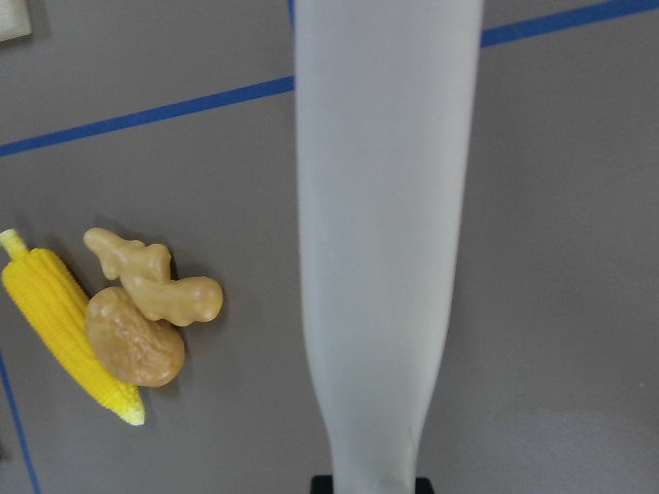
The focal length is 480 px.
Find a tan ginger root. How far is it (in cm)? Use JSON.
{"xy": [186, 301], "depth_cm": 37.6}
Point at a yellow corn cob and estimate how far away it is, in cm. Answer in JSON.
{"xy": [37, 280], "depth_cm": 41.0}
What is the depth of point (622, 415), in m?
0.322
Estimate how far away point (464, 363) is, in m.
0.348
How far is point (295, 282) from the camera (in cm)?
37.7
